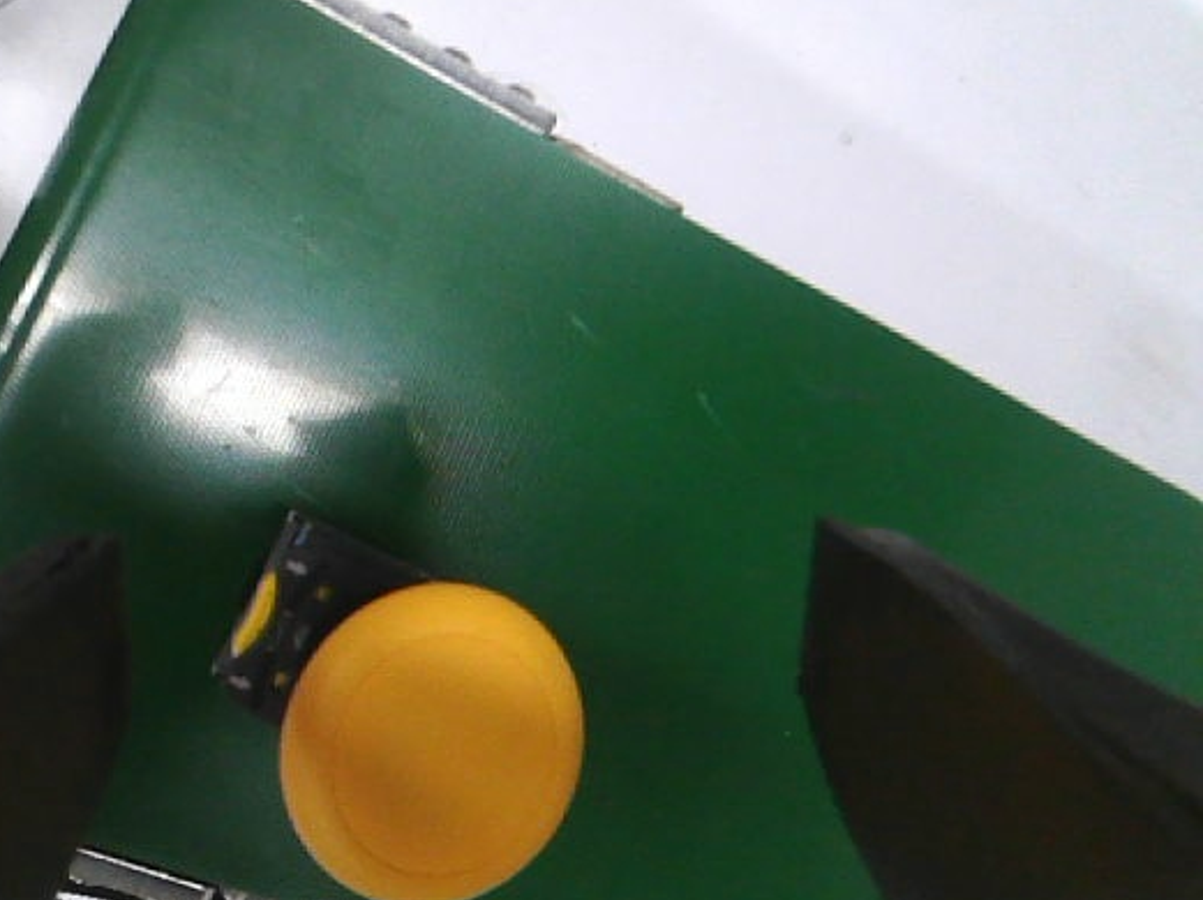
I'm curious how wide the yellow button near [430, 741] is.
roughly 1.6 inches
how far away is the yellow button near [430, 741] from the green belt near [649, 379]
roughly 3.9 inches
Which is the more faraway one, the yellow button near [430, 741] or the green belt near [649, 379]?
the green belt
